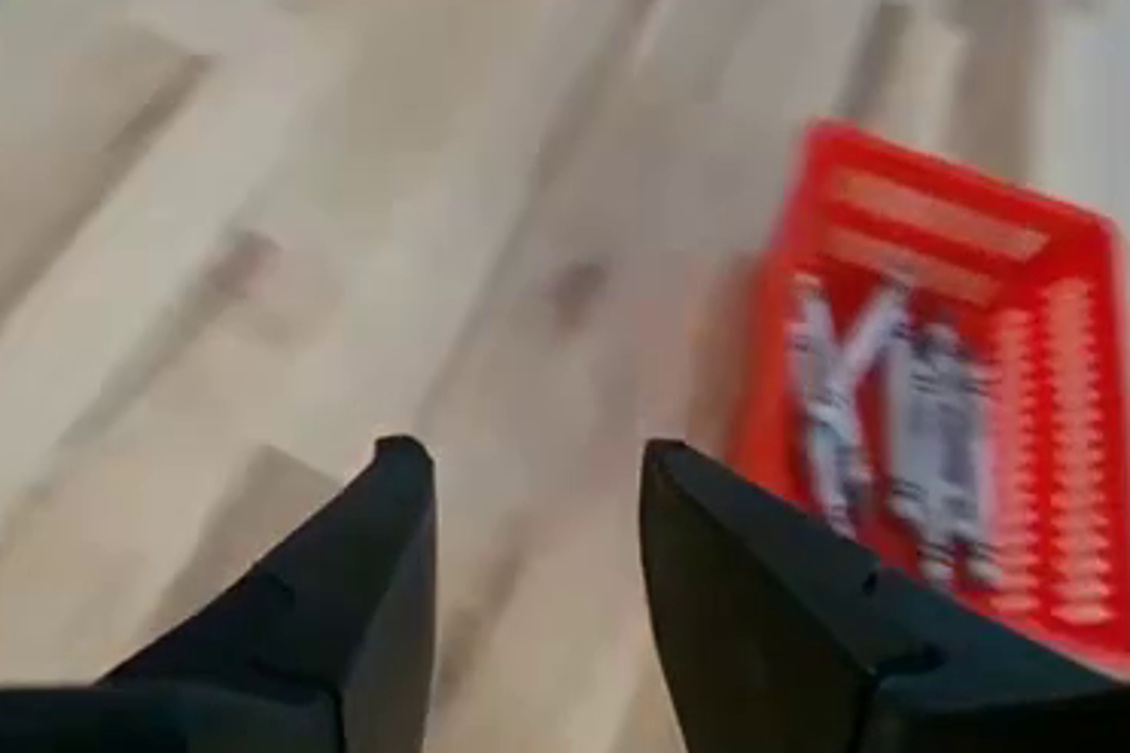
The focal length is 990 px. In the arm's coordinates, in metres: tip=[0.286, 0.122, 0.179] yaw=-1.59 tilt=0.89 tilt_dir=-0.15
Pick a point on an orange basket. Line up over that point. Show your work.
Orange basket: at (1006, 254)
Spot straight below the gripper: (391, 715)
Gap right in the picture ≈ 0.212 m
Gap up in the picture ≈ 0.153 m
Picture right, in the arm's axes = (cos(yaw), sin(yaw)) = (cos(-1.59), sin(-1.59)) = (-0.019, -1.000)
Picture up, in the arm's axes = (-sin(yaw), cos(yaw)) = (1.000, -0.019)
Move = gap right × picture right + gap up × picture up = 0.212 × (-0.019, -1.000) + 0.153 × (1.000, -0.019) = (0.149, -0.215) m
Goal = tip + move = (0.286, 0.122) + (0.149, -0.215) = (0.435, -0.093) m
Distance to move = √(0.149² + (-0.215)²) = 0.262 m
Already lined up (within 0.02 m)? 0.262 ≥ 0.02, so no
